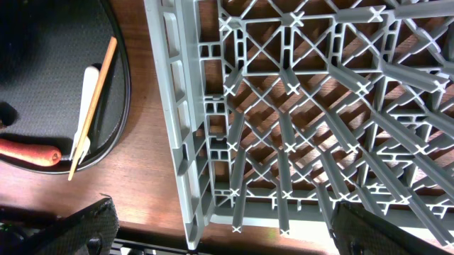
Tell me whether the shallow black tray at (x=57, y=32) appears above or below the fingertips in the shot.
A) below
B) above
B

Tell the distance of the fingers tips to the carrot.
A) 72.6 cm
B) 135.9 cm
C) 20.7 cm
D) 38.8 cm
D

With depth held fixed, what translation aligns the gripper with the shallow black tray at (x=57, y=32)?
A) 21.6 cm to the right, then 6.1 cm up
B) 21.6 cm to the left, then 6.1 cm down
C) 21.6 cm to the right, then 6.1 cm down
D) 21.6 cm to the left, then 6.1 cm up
D

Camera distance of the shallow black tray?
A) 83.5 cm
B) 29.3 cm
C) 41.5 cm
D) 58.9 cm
B

